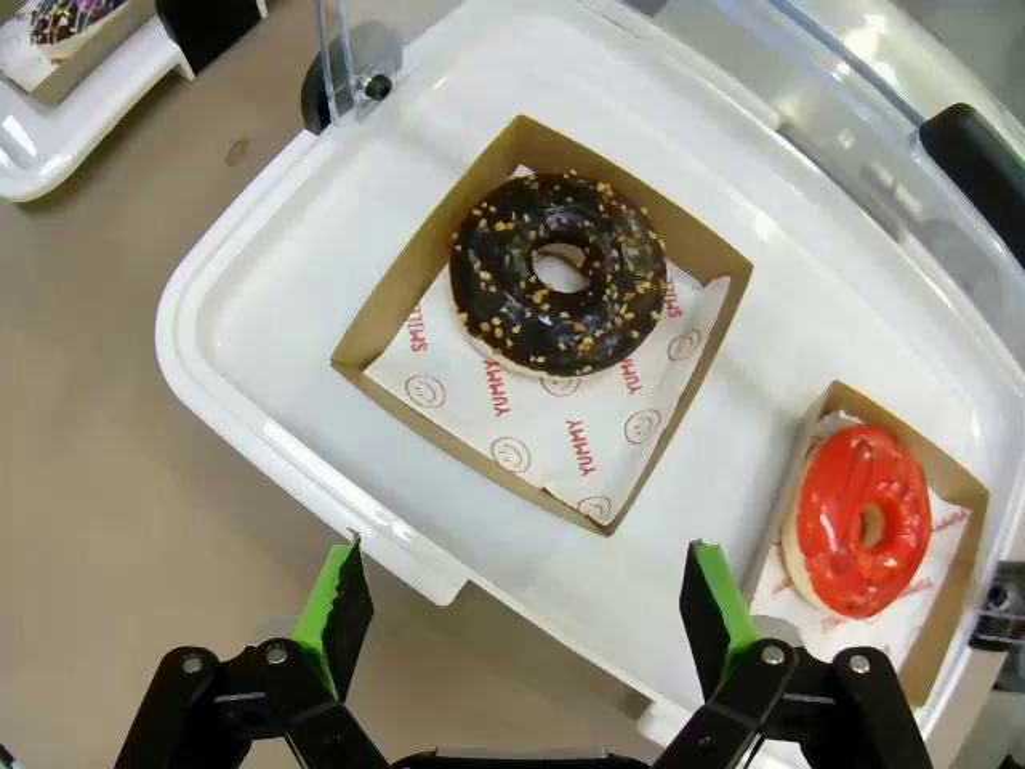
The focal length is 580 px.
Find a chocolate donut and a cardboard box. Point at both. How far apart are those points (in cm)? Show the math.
Chocolate donut: at (546, 332), depth ≈ 22.3 cm
Cardboard box: at (529, 143), depth ≈ 24.8 cm
Offset in the image plane ≈ 9.1 cm
Depth offset = 24.8 - 22.3 = 2.5 cm
Distance = sqrt(offset in the image plane^2 + depth offset^2) = sqrt(9.1^2 + 2.5^2) = 9.4 cm
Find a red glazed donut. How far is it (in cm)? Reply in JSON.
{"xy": [859, 524], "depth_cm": 22.9}
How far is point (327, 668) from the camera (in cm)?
9.8
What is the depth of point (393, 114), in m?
0.254
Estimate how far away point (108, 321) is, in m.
0.237
